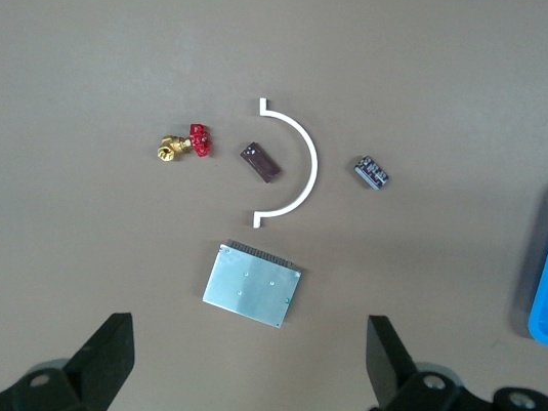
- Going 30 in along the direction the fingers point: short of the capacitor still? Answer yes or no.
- no
